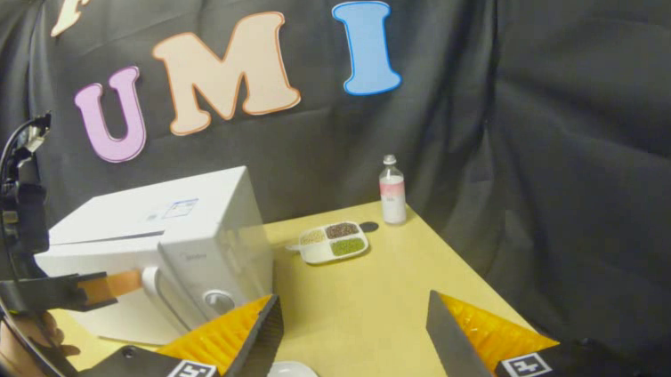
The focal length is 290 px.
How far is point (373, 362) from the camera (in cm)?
32.7
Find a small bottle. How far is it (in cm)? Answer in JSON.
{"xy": [392, 189], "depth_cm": 66.3}
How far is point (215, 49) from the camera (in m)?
0.586
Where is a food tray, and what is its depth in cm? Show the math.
Position in the image: (333, 241)
Opposite edges: (298, 250), (366, 236)
Size in the image = √((366 - 298)² + (250 - 236)²) = 69 px
Real size ≈ 16.2 cm
Distance from the camera = focal length × real size / size in the image = 290 × 16.2 / 69 = 68.1 cm
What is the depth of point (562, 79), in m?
0.508
